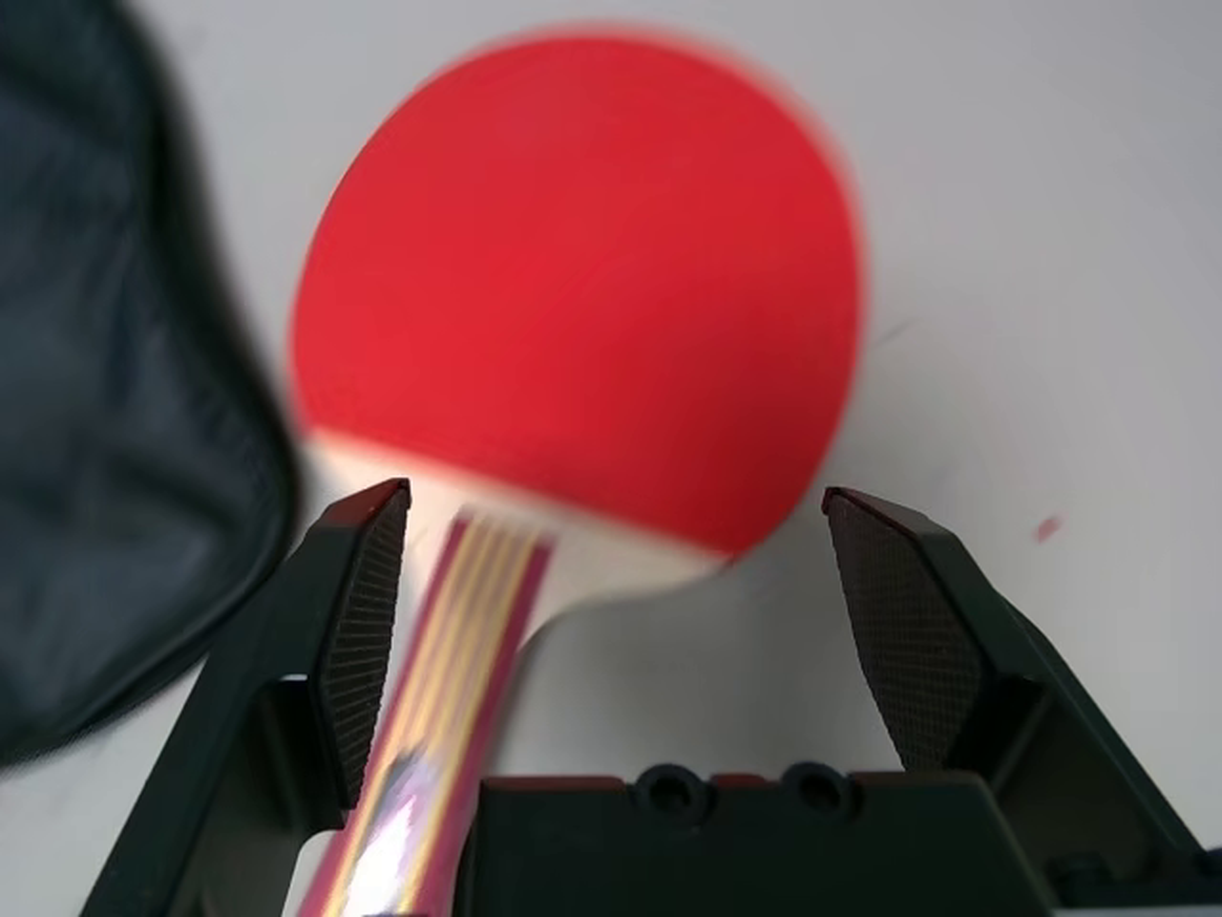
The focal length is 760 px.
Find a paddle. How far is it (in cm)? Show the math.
Location: (573, 289)
Endpoints: (302, 270), (854, 362)
Size in the image = sqrt((854 - 302)^2 + (362 - 270)^2) = 560 px
Real size ≈ 16.8 cm
Depth = focal length * real size / size in the image = 760 * 16.8 / 560 = 22.8 cm
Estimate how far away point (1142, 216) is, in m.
0.225
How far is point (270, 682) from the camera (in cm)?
7.9
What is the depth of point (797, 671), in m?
0.205
